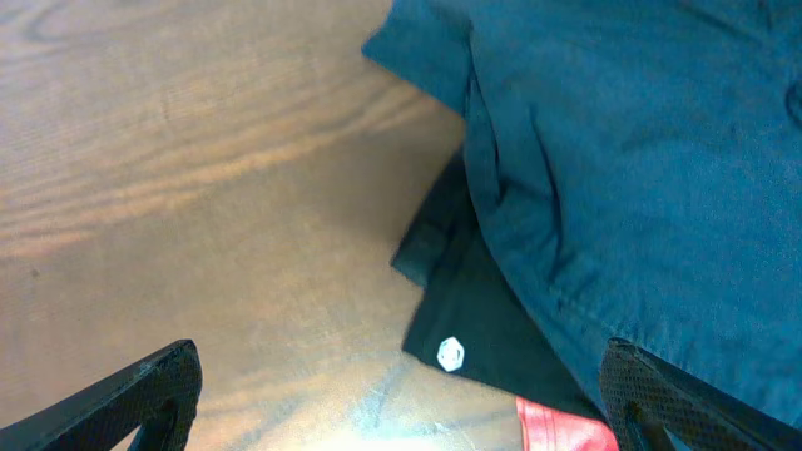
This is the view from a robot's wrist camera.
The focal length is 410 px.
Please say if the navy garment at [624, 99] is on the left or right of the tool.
right
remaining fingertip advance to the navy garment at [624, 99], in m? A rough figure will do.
0.22m
